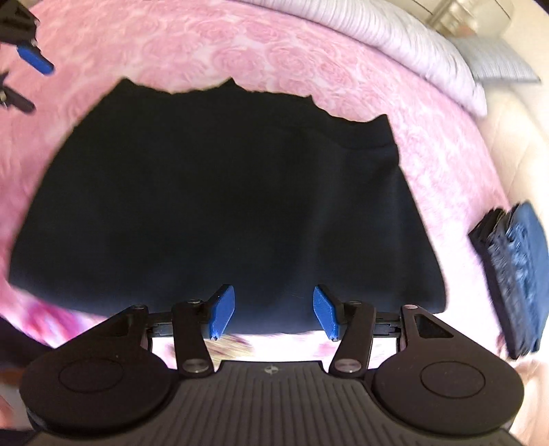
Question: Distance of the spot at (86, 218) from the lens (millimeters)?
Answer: 220 mm

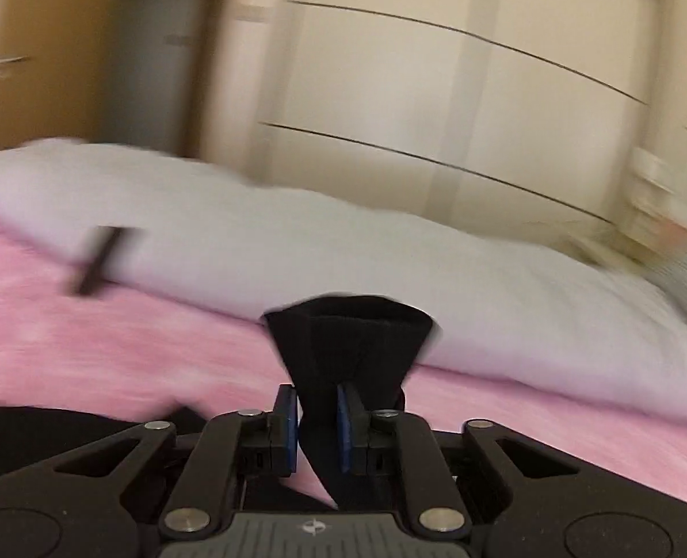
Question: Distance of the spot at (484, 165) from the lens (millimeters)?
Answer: 1747 mm

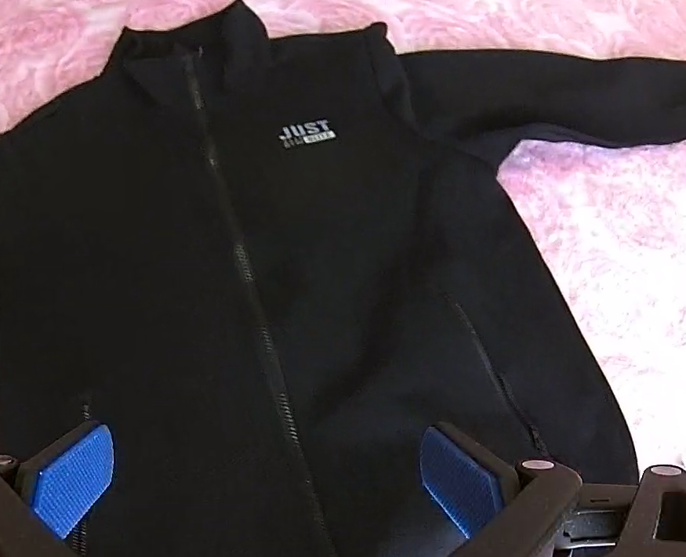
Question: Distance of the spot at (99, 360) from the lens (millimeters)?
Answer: 415 mm

